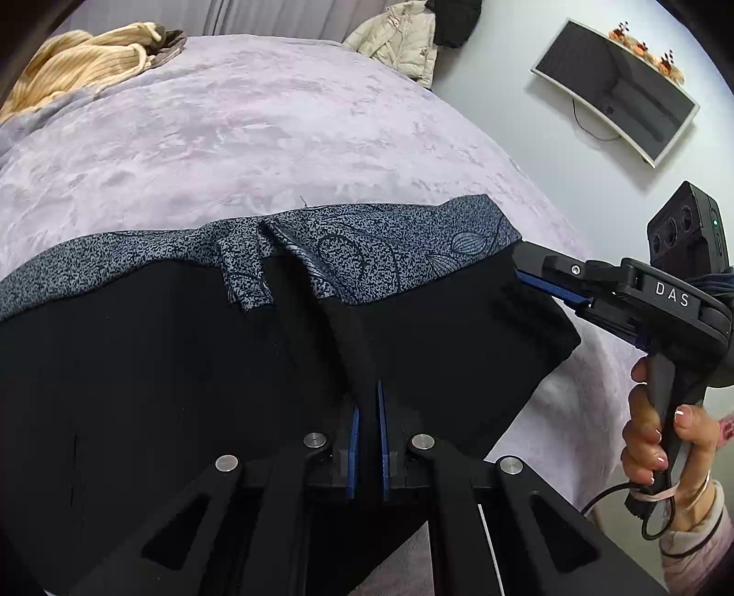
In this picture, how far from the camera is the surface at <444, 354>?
5.9 in
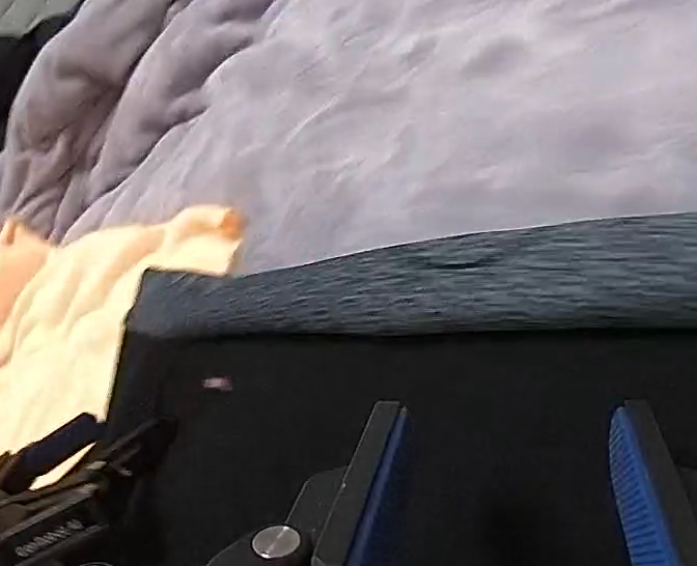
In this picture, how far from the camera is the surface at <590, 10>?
9.6 in
